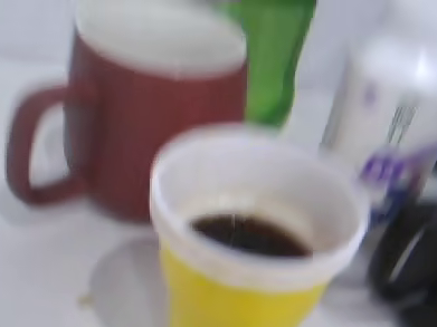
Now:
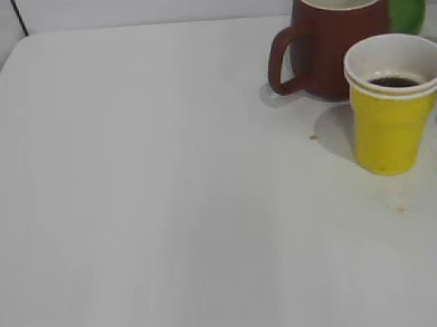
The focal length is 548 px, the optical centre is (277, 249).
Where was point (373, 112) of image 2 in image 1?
[206, 302]
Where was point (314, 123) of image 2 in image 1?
[93, 269]
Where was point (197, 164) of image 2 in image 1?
out of view
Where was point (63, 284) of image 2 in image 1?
out of view
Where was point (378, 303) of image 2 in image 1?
out of view
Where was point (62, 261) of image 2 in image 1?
out of view
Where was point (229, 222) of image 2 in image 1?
out of view
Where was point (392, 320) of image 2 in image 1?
out of view
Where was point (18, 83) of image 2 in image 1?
out of view
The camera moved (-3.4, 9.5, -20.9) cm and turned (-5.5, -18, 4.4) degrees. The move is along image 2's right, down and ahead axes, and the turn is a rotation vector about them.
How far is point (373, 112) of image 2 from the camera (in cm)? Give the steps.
In image 1: (206, 302)
Lens distortion: small
Corrected for the turn = (206, 302) rotated by (5.5, 18, -4.4) degrees = (382, 248)
Disparity in y = 248 − 112 = 136 px
Pixels from centre = 248 − 249 = -1 px
Depth = (focal length × move down − pixels from centre × move ahead) ÷ disparity = (548 × 9.5 − (-1) × (-20.9)) ÷ 136 = (5206 − 20.9) ÷ 136 = 5185.1 ÷ 136 = 38.1 cm
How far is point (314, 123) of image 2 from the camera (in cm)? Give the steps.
In image 1: (93, 269)
Lens distortion: small
Corrected for the turn = (93, 269) rotated by (5.5, 18, -4.4) degrees = (272, 223)
Disparity in y = 223 − 123 = 100 px
Pixels from centre = 223 − 249 = -26 px
Depth = (focal length × move down − pixels from centre × move ahead) ÷ disparity = (548 × 9.5 − (-26) × (-20.9)) ÷ 100 = (5206 − 543.4) ÷ 100 = 4662.6 ÷ 100 = 46.6 cm
